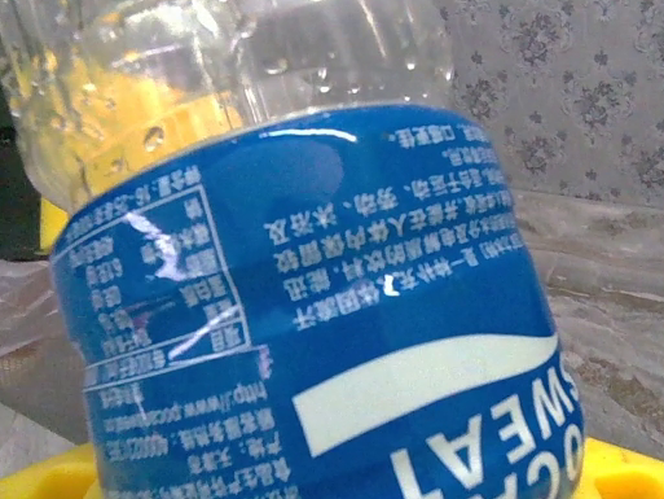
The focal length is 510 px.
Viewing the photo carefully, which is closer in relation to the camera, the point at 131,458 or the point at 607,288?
the point at 131,458

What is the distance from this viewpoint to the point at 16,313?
0.704 feet

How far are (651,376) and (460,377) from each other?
41.5cm

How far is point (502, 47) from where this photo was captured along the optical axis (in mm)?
489

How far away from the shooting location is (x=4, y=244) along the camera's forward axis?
5.42 inches

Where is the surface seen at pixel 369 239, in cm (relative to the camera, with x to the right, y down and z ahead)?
(0.4, -0.1, 4.8)

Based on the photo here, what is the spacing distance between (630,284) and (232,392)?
0.481 m

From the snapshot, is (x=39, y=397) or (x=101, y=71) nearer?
(x=101, y=71)

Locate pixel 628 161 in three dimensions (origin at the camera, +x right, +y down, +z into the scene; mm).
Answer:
(298, -89, 498)

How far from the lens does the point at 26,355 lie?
0.970 feet

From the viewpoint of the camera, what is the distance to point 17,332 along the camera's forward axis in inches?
8.51

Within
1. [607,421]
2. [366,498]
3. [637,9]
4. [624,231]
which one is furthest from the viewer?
[624,231]

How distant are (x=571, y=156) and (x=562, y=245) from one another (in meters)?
0.105

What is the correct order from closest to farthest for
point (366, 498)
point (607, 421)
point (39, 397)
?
point (366, 498) → point (39, 397) → point (607, 421)

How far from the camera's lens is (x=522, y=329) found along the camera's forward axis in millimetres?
52

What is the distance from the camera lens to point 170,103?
61 millimetres

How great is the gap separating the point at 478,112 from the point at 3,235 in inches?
19.88

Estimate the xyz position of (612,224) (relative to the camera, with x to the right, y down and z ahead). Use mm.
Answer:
(280, -25, 495)

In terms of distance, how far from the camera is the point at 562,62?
1.533ft

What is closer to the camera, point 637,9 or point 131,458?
point 131,458

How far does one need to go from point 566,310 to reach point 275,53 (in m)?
0.443

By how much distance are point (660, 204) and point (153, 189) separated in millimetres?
582

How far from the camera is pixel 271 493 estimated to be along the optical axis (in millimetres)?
45
